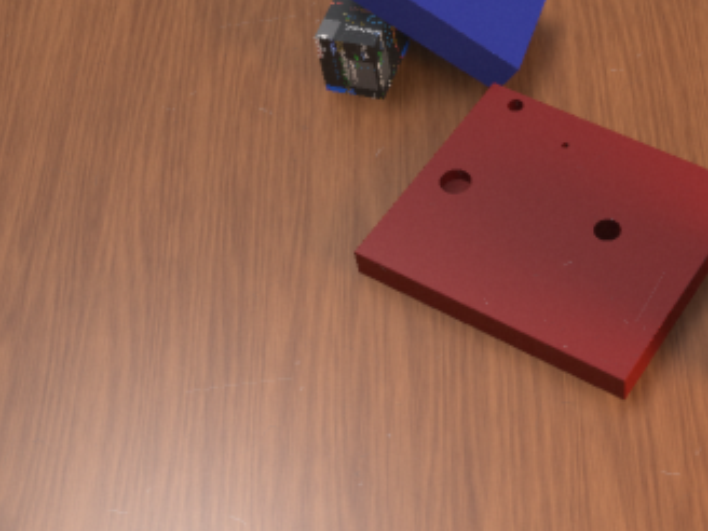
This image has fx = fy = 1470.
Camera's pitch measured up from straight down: 38 degrees
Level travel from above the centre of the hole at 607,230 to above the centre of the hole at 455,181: 10 cm
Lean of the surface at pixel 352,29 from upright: 90 degrees
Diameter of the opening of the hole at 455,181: 2 cm
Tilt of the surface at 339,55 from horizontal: 90 degrees
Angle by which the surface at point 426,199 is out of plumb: 90 degrees
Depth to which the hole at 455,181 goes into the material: 1 cm
